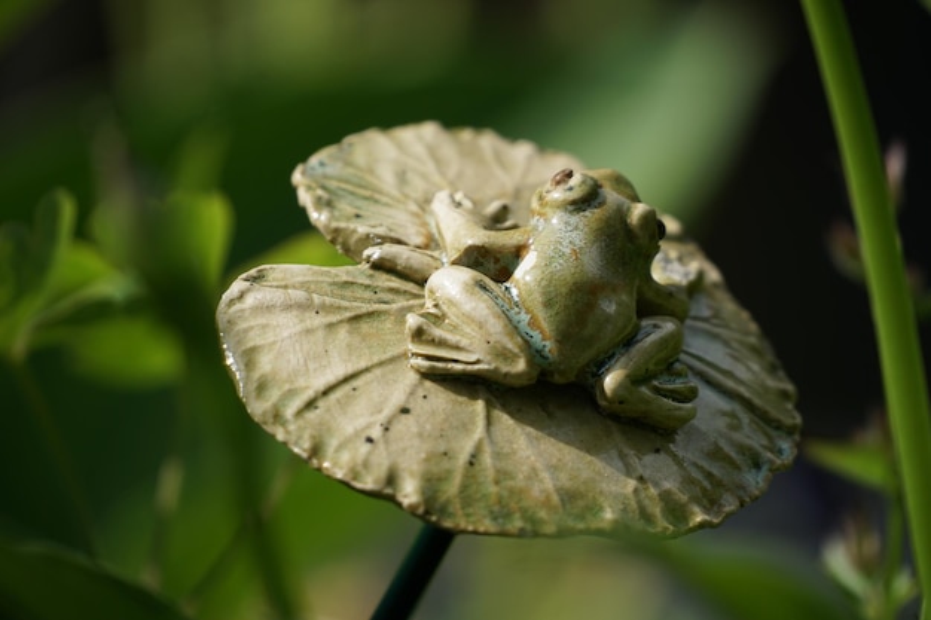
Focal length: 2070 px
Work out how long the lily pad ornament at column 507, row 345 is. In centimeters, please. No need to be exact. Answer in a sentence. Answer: Judging from the image, the lily pad ornament at column 507, row 345 is about 10 cm long.
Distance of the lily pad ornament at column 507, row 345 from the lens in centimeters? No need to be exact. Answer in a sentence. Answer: The z-distance from the camera to the lily pad ornament at column 507, row 345 is 36 cm.
